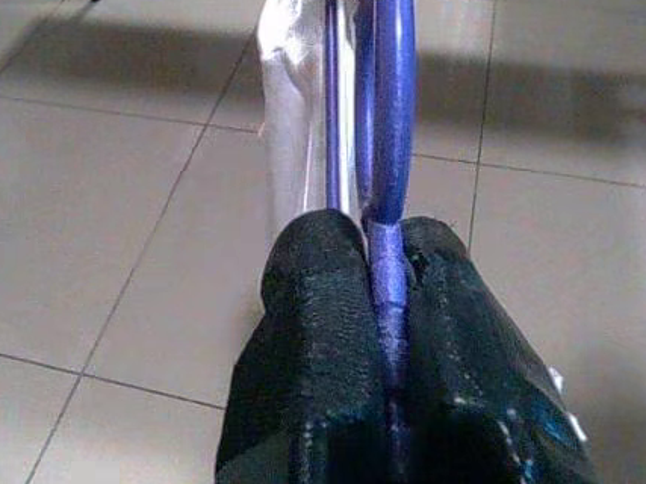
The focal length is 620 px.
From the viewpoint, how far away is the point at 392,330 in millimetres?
72

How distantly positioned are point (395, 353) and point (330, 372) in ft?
0.040

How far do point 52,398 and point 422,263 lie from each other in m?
0.935

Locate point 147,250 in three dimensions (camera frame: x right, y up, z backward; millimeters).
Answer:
(-291, -13, -1023)

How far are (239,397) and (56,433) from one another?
0.909 m

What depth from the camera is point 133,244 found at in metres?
1.029

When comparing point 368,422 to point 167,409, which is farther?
point 167,409

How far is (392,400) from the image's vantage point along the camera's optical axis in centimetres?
6.8

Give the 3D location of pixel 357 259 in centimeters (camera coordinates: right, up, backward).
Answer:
(0.4, -0.2, -7.7)

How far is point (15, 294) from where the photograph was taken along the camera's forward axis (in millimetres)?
987

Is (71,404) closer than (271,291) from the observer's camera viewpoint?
No

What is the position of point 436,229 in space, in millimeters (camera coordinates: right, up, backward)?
(15, 2, -83)

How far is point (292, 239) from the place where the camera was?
0.080 meters

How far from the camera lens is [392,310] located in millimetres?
73

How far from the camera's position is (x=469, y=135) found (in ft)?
3.814

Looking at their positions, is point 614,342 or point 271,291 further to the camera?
point 614,342

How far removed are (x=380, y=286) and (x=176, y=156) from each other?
3.635 ft

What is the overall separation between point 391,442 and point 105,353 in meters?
0.934

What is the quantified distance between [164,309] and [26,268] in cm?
25.3

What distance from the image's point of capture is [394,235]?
0.080 meters

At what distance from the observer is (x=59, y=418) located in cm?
87.6
